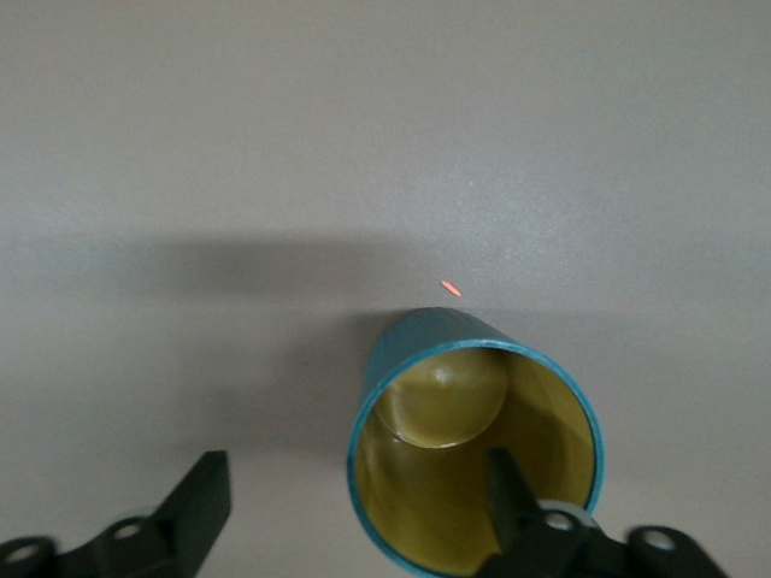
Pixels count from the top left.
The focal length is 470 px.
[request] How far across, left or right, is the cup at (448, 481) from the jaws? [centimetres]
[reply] 3.8 cm to the right
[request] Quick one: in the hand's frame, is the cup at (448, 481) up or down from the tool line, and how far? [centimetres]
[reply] 3.2 cm down
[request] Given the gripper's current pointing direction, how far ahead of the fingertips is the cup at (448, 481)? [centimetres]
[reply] 4.3 cm
